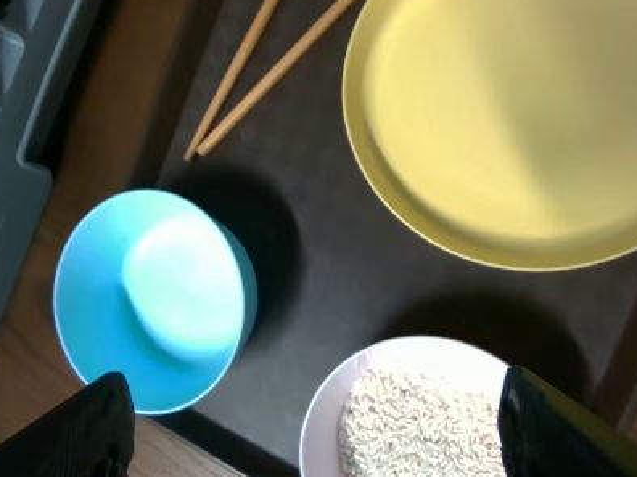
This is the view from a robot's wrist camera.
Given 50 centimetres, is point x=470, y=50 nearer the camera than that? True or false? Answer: true
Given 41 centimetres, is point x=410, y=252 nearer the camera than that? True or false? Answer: true
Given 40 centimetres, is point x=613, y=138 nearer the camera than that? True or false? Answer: true
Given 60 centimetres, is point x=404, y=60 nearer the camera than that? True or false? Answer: true
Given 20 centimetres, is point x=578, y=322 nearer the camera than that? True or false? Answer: false
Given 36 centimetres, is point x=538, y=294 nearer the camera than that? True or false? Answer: true
